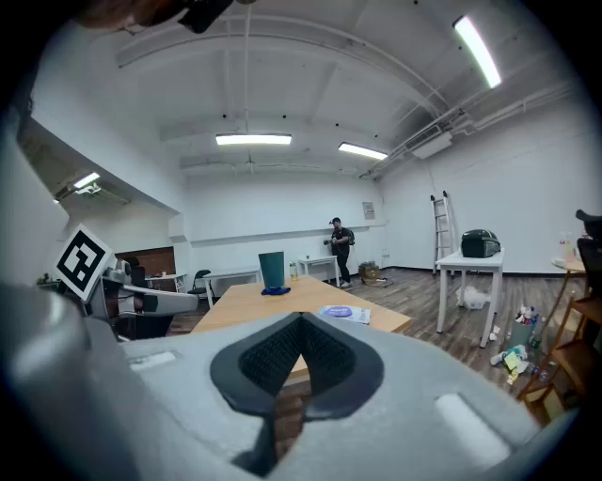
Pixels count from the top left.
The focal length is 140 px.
Prompt: If I'm looking through this camera, how far away is point x=323, y=162?
Response: 3.45 m

Prompt: Tell me how far it is between point x=389, y=192 and point x=372, y=232.
Response: 1.43 m

Prompt: How far apart are point x=403, y=169 and point x=339, y=203 in real space, point to point?
Response: 2.17 m

Prompt: Estimate, in the real 3D scene, the distance from point x=323, y=162 to point x=288, y=262.
Response: 2.78 m

